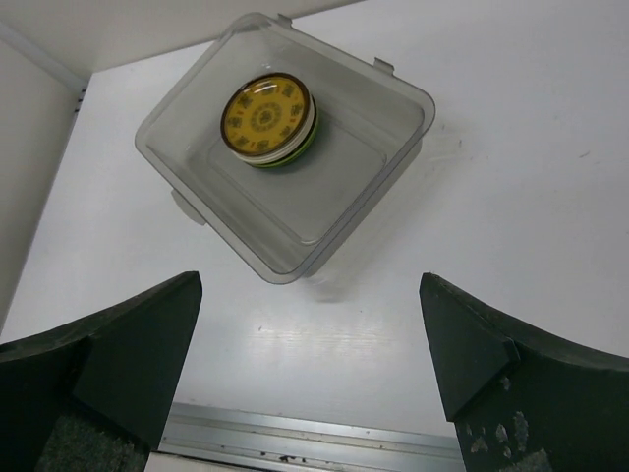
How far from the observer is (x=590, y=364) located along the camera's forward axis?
0.07 meters

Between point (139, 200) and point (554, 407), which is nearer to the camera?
point (554, 407)

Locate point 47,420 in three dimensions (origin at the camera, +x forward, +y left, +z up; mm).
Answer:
(69, 50, -34)

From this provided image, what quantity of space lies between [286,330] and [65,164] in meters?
0.66

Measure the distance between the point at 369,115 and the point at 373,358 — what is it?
35.4 centimetres

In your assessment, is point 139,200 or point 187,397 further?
point 139,200

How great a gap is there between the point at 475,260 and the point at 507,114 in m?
0.21

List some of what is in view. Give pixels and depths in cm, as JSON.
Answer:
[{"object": "golden-brown patterned plate", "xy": [266, 117], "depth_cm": 60.7}]

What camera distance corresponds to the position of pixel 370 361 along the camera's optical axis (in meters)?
0.47

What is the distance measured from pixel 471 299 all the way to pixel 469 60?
1.855 ft

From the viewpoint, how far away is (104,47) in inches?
33.71

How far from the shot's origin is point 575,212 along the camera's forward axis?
0.45m

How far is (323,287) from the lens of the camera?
52.7 centimetres

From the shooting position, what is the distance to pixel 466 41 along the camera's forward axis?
23.14 inches

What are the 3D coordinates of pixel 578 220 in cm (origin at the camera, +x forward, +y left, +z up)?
(44.4, -29.7, 1.4)

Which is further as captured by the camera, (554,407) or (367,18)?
(367,18)

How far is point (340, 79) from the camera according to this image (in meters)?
0.59

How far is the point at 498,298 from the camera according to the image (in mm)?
446
